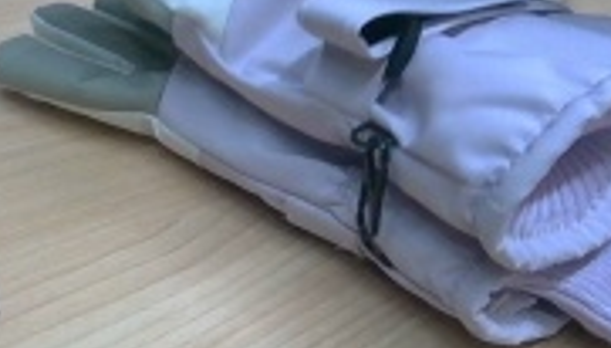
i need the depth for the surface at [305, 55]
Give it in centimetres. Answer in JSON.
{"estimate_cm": 21.6}

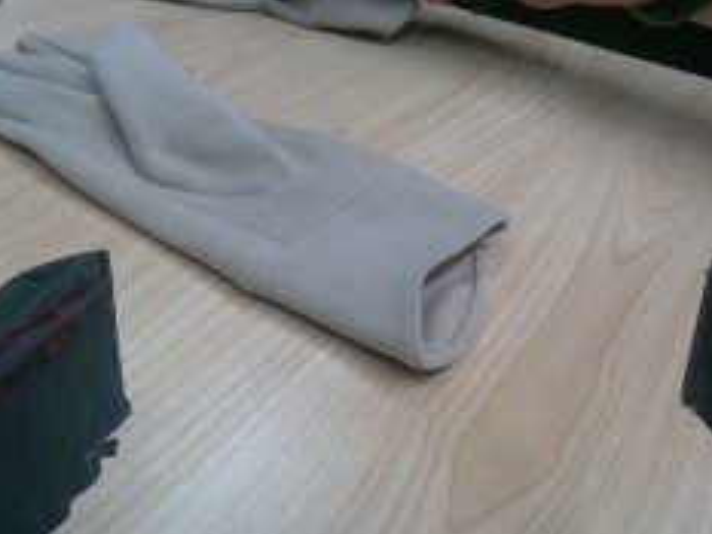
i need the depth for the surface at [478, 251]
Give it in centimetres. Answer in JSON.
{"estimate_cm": 22.5}

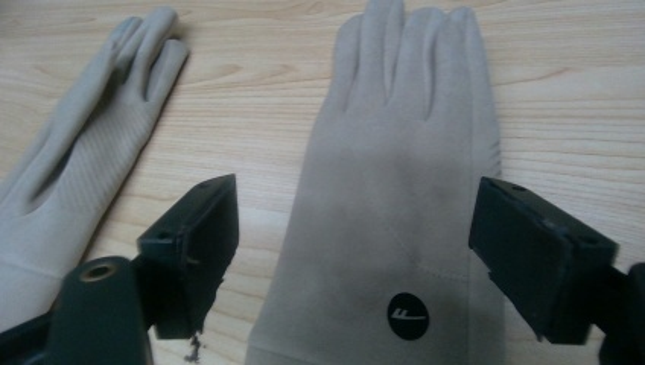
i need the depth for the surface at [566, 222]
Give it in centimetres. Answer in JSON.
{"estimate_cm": 6.7}

